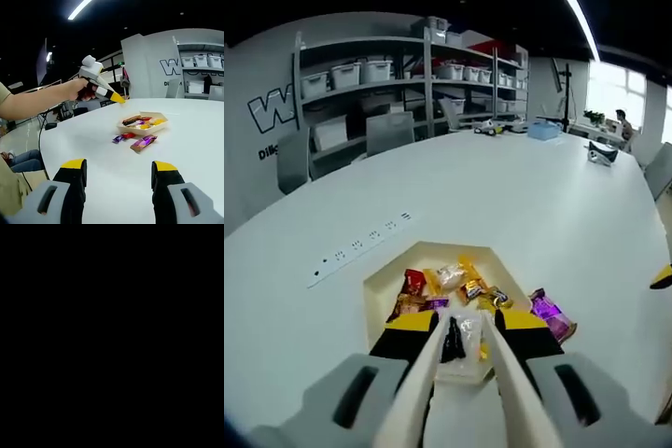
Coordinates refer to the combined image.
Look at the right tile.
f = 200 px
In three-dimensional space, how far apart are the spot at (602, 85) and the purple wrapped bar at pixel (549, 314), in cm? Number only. 573.4
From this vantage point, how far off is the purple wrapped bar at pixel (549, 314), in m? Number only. 0.203
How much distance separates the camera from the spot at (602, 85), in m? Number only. 2.793
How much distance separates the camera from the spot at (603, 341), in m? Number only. 0.165
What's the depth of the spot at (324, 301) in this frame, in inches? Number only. 10.1
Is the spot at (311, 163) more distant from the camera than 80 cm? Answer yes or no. yes
